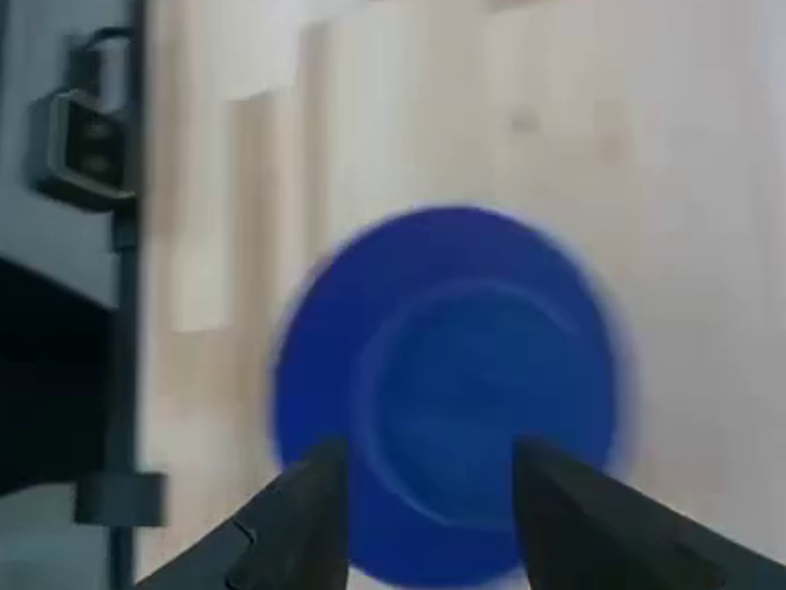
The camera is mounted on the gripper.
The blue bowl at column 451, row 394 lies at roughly 24.2 cm from the camera.
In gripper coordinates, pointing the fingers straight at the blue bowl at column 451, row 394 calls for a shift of 2.0 cm right and 4.7 cm down.
